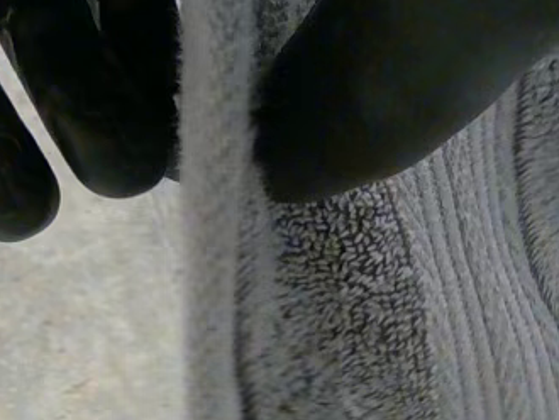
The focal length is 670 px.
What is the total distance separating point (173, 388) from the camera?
0.675 m

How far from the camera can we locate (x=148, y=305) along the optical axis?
2.211 feet

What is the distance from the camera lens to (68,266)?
63.6 centimetres

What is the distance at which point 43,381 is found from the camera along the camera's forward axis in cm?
60.6
